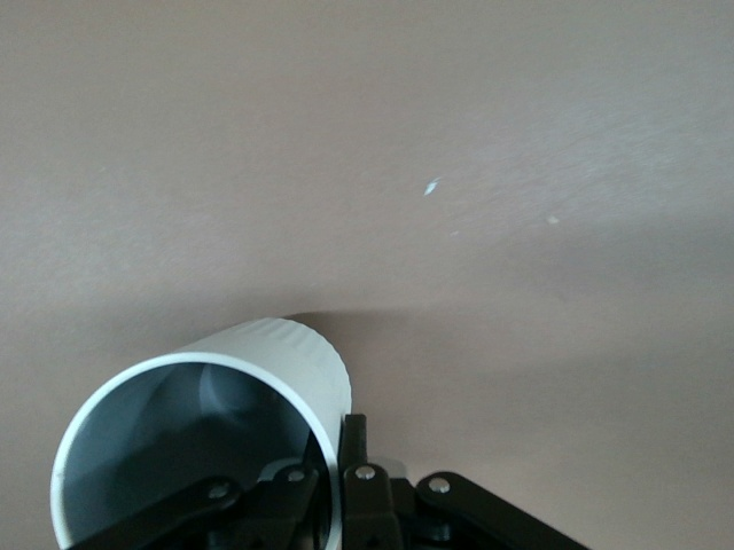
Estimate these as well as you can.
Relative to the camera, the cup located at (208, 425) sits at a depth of 20.1 centimetres.
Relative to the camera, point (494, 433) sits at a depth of 22.5 centimetres.
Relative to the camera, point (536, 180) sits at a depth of 21.5 centimetres.
